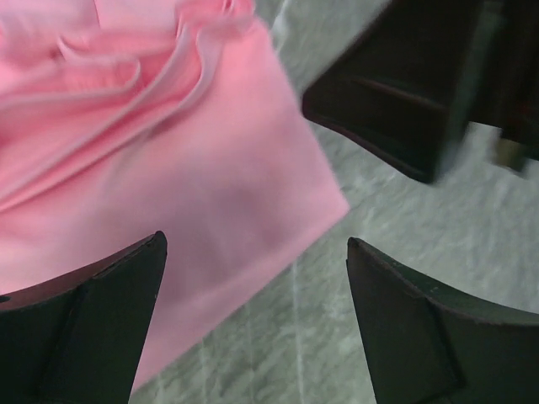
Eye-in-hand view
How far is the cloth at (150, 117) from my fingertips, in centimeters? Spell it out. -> ten centimetres
